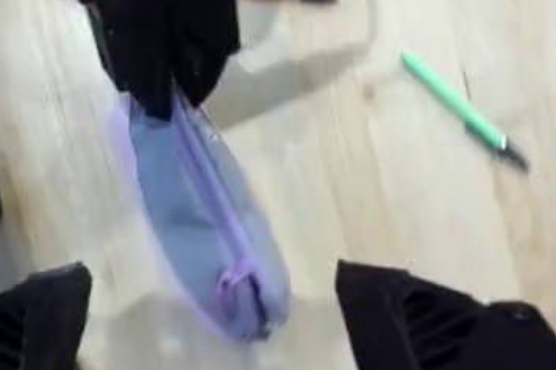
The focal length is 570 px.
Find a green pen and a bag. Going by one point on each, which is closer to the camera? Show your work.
Green pen: at (481, 128), depth ~ 48.0 cm
Bag: at (208, 219), depth ~ 39.7 cm
Compare the depths: 39.7 < 48.0
Answer: bag
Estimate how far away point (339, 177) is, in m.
0.485
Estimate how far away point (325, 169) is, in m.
0.485
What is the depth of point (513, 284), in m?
0.489
